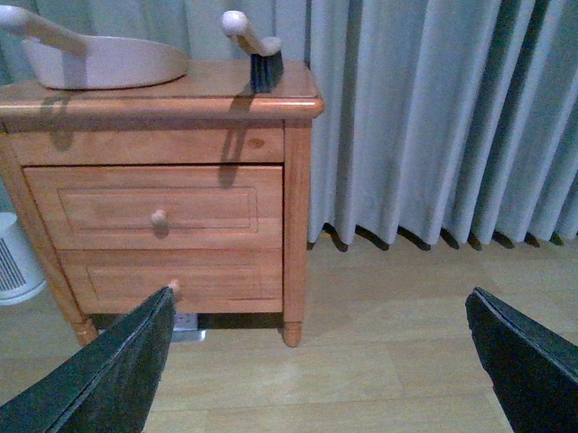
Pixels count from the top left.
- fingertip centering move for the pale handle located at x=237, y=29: Left: 6.5 cm, up: 5.6 cm.
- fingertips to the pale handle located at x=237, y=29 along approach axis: 36.8 cm.
